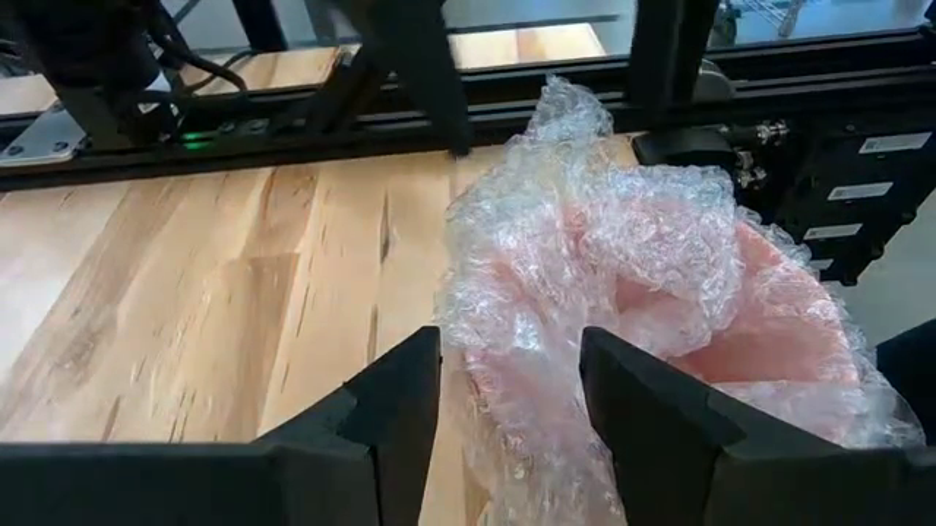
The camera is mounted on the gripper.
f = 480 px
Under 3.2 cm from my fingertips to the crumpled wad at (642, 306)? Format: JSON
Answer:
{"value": false}
